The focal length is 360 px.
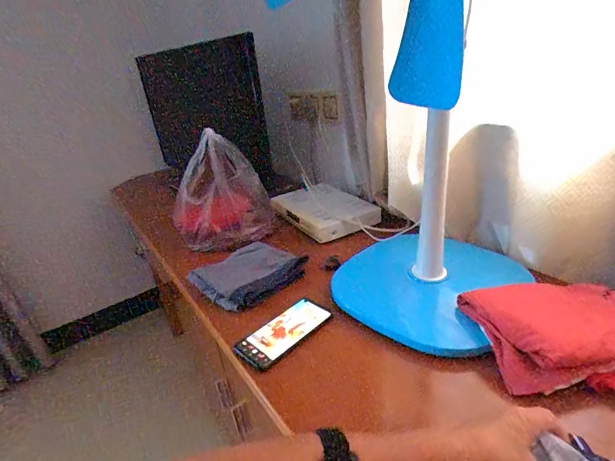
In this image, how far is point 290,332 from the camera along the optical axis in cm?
57.4

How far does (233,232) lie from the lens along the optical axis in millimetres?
852

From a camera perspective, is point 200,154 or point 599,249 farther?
point 200,154

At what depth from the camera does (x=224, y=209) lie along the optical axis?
0.836 meters

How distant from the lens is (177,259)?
2.813 feet

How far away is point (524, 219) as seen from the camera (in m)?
0.663

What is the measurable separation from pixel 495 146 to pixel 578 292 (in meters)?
0.314

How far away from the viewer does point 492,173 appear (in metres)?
0.733

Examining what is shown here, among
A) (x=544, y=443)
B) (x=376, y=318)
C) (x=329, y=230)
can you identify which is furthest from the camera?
(x=329, y=230)

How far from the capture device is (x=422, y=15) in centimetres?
39.1

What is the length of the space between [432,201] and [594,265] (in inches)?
12.12

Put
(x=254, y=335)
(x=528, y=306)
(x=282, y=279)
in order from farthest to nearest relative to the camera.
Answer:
(x=282, y=279) > (x=254, y=335) > (x=528, y=306)

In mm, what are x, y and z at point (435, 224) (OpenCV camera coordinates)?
(211, -9, 590)

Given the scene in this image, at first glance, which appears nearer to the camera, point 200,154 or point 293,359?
point 293,359

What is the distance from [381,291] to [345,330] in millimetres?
123

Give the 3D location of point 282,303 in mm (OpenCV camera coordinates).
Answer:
(-48, 139, 676)

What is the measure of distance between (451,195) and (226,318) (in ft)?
1.754

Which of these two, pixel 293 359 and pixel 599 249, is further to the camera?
pixel 599 249

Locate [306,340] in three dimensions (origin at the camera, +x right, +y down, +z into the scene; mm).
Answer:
(-1, 172, 562)

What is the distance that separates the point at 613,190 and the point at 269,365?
0.603 meters

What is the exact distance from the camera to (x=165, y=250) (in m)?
0.847

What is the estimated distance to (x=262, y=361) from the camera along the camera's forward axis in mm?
527

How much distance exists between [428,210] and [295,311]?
0.916ft
